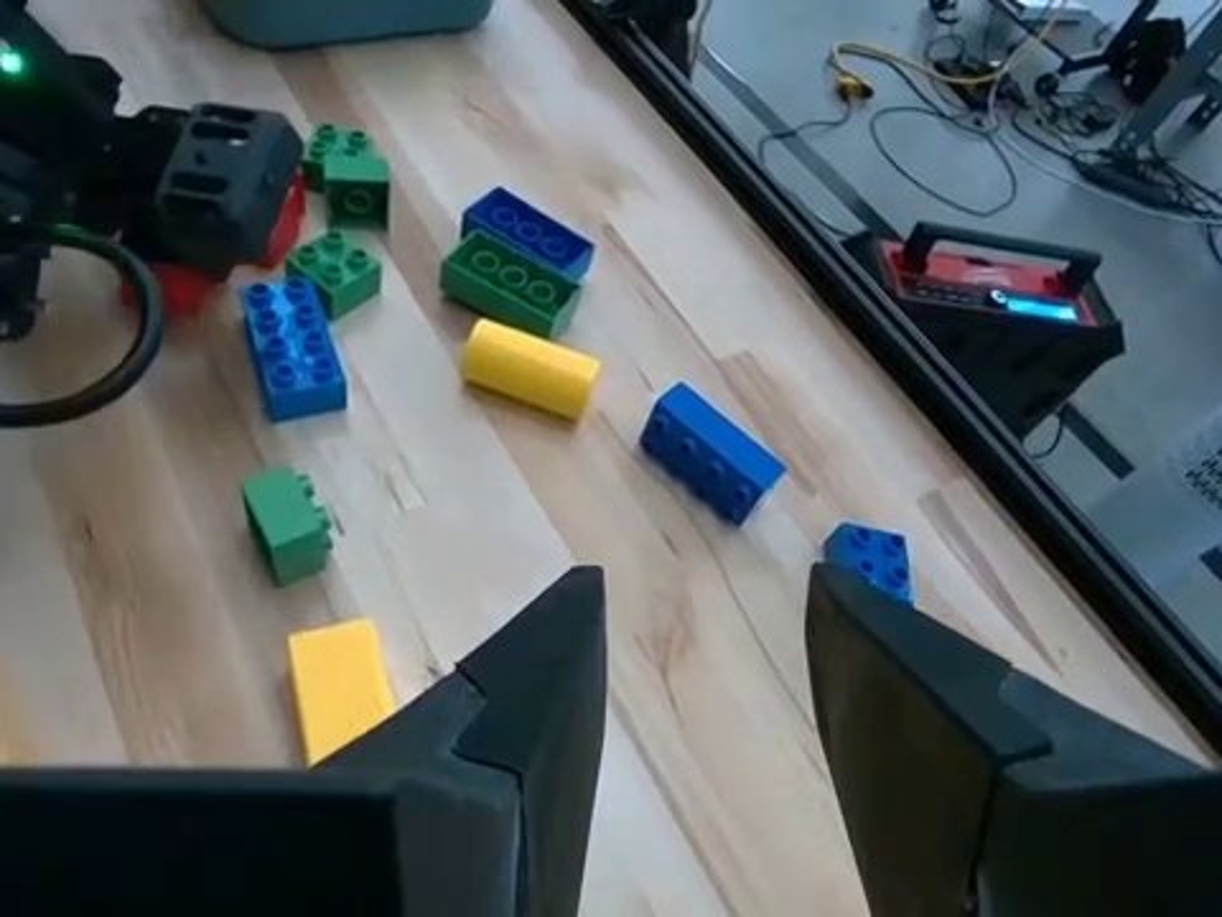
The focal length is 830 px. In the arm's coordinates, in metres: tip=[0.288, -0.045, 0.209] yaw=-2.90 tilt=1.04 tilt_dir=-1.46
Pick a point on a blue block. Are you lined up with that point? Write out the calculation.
Blue block: pixel (693, 441)
Spot straight below the gripper: (513, 906)
Error right in the picture ≈ 0.061 m
Error up in the picture ≈ 0.186 m
Picture right, in the arm's axes = (cos(yaw), sin(yaw)) = (cos(-2.90), sin(-2.90)) = (-0.971, -0.239)
Picture up, in the arm's axes = (-sin(yaw), cos(yaw)) = (0.239, -0.971)
Move = error right × picture right + error up × picture up = 0.061 × (-0.971, -0.239) + 0.186 × (0.239, -0.971) = (-0.015, -0.195) m
Target = tip + move = (0.288, -0.045) + (-0.015, -0.195) = (0.273, -0.240) m
Distance to move = √((-0.015)² + (-0.195)²) = 0.196 m
Lined up (within 0.02 m)? 0.196 ≥ 0.02, so no
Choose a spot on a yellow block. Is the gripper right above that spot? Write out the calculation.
Yellow block: pixel (535, 370)
Spot straight below the gripper: (513, 906)
Error right in the picture ≈ -0.012 m, ignoring height (the point only appears right of the landing spot because of the viewpoint)
Error up in the picture ≈ 0.214 m
Picture right, in the arm's axes = (cos(yaw), sin(yaw)) = (cos(-2.90), sin(-2.90)) = (-0.971, -0.239)
Picture up, in the arm's axes = (-sin(yaw), cos(yaw)) = (0.239, -0.971)
Move = error right × picture right + error up × picture up = -0.012 × (-0.971, -0.239) + 0.214 × (0.239, -0.971) = (0.063, -0.205) m
Target = tip + move = (0.288, -0.045) + (0.063, -0.205) = (0.351, -0.250) m
Distance to move = √(0.063² + (-0.205)²) = 0.214 m
Lined up (within 0.02 m)? 0.214 ≥ 0.02, so no
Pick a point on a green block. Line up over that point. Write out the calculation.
Green block: pixel (505, 284)
Spot straight below the gripper: (513, 906)
Error right in the picture ≈ -0.032 m
Error up in the picture ≈ 0.268 m
Picture right, in the arm's axes = (cos(yaw), sin(yaw)) = (cos(-2.90), sin(-2.90)) = (-0.971, -0.239)
Picture up, in the arm's axes = (-sin(yaw), cos(yaw)) = (0.239, -0.971)
Move = error right × picture right + error up × picture up = -0.032 × (-0.971, -0.239) + 0.268 × (0.239, -0.971) = (0.095, -0.253) m
Target = tip + move = (0.288, -0.045) + (0.095, -0.253) = (0.383, -0.298) m
Distance to move = √(0.095² + (-0.253)²) = 0.270 m
Lined up already (within 0.02 m)? 0.270 ≥ 0.02, so no
